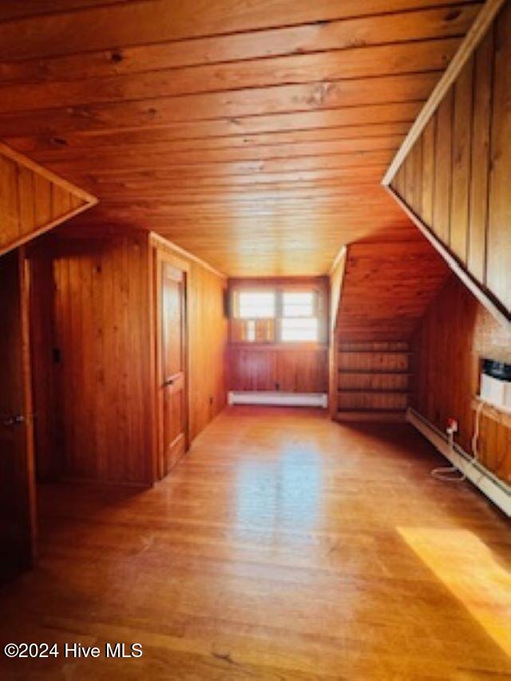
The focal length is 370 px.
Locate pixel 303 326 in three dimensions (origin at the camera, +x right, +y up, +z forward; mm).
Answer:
(791, 222, 6008)

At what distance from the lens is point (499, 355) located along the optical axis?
2.85 m

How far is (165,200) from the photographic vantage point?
225 cm

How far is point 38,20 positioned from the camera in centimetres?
94

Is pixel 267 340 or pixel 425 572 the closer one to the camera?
pixel 425 572

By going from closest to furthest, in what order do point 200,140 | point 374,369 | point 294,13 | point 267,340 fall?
point 294,13, point 200,140, point 374,369, point 267,340

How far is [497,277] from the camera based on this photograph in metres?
1.07

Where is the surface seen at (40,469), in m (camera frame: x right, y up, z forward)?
(-1.86, -1.12, 3.18)

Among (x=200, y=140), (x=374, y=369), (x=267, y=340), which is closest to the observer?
(x=200, y=140)

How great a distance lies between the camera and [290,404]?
6.00m

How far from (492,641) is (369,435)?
2.88 meters

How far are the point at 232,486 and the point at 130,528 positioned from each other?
0.89 metres

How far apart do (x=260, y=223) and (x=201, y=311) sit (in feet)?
6.66

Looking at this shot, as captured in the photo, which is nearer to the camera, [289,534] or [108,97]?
[108,97]

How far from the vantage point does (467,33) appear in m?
0.97

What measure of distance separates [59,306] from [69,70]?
2361 millimetres

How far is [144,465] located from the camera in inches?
121

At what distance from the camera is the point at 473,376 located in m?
3.25

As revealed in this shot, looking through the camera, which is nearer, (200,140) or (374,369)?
(200,140)

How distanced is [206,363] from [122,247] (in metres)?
2.13

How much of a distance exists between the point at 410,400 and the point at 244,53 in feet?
15.7

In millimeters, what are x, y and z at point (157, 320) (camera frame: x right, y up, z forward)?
(-826, 169, 3100)

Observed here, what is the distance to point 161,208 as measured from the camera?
94.4 inches
